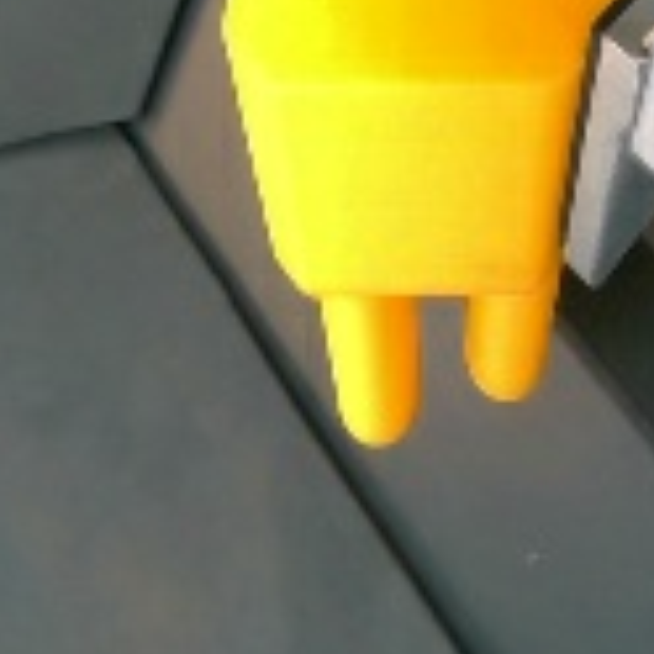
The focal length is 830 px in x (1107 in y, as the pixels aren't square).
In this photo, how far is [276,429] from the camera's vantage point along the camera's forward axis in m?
0.379

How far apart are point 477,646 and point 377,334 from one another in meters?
0.222

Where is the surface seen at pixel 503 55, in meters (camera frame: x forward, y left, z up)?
(0.102, -0.023, 0.026)

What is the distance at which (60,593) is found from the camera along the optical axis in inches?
14.53

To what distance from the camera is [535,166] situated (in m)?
0.110

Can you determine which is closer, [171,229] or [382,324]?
[382,324]

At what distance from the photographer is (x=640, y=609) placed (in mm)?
298

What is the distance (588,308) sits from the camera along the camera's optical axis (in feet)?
0.865

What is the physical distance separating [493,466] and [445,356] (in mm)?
38

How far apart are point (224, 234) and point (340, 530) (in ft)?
0.405

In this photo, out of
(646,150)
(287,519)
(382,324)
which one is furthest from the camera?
(287,519)

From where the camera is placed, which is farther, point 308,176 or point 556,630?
point 556,630

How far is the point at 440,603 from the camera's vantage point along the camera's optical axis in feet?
1.162

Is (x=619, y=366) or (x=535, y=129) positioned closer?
(x=535, y=129)

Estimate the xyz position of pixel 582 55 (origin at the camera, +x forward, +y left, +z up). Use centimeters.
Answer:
(10.2, -3.3, 2.6)

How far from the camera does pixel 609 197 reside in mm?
113

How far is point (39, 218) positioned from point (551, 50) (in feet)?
1.219

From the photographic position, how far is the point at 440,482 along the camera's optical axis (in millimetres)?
347

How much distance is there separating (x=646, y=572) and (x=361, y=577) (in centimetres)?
11.7

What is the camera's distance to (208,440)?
38.1 centimetres

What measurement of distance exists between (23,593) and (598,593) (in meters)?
0.238

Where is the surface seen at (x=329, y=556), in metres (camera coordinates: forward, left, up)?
(0.358, -0.002, -0.072)

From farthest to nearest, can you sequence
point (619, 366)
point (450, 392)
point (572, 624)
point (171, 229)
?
point (171, 229), point (450, 392), point (572, 624), point (619, 366)
